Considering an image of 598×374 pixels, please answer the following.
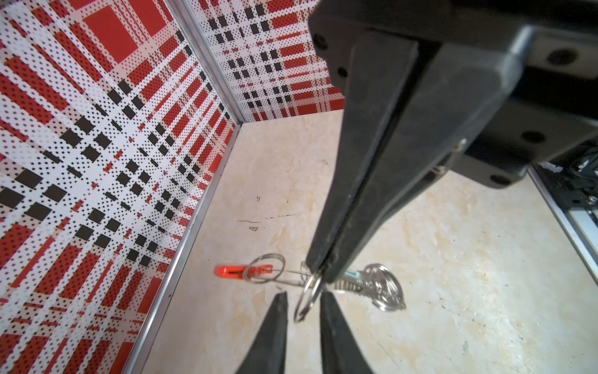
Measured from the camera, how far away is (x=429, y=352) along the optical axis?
29.4 centimetres

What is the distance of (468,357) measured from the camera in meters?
0.282

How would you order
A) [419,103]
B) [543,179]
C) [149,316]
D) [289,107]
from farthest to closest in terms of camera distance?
[289,107] > [149,316] > [543,179] > [419,103]

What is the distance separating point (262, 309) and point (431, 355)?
0.880 ft

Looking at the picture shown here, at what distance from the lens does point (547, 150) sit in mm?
77

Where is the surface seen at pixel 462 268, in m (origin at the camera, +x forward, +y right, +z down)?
(0.340, 0.258, 0.127)

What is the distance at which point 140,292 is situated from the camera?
17.74 inches

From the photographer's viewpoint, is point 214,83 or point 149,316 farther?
point 214,83

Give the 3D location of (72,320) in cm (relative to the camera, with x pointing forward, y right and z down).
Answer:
(34.2, -37.7, 20.7)

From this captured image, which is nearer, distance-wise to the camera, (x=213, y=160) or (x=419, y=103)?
(x=419, y=103)

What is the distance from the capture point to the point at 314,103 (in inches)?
28.43

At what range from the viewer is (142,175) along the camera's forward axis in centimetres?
46.0

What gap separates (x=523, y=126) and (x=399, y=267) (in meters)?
0.338

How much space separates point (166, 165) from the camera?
0.519 m

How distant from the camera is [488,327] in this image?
0.962 feet

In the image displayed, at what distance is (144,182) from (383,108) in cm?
55.1

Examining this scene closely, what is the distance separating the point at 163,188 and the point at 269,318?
0.547 metres

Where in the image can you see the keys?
[350, 276]
